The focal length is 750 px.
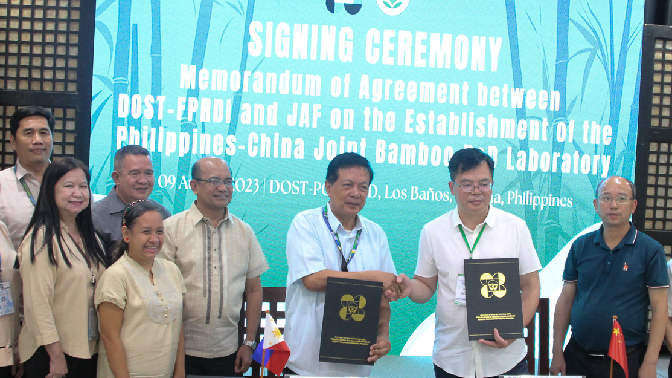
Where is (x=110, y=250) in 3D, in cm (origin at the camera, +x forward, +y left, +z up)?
(301, 88, -24)

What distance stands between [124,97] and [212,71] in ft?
1.76

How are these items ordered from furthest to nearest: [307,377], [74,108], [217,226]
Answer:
[74,108]
[217,226]
[307,377]

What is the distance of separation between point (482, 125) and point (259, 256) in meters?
2.16

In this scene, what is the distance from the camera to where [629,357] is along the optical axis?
117 inches

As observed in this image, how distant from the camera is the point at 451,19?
4.72m

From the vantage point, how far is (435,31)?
4712 mm

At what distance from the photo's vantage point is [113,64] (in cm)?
458

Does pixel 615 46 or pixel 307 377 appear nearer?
pixel 307 377

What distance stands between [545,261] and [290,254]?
7.86 feet

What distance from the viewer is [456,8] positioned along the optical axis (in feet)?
15.5

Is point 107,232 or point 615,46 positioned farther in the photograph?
point 615,46

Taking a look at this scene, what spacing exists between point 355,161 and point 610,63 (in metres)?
2.71

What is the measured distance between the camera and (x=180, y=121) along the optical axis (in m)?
4.57

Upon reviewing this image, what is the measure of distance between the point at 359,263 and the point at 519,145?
2.20 m

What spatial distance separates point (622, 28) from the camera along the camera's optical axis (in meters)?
4.82

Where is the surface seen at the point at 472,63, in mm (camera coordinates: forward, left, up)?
(4716, -865, 787)

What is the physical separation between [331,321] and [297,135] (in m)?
2.19

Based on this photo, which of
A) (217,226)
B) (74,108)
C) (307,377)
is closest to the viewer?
(307,377)

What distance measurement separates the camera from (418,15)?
15.4 ft

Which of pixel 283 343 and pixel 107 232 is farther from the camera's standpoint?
pixel 107 232

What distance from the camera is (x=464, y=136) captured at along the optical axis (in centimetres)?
470

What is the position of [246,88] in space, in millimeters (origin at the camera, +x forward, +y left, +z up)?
(4612, 532, 602)
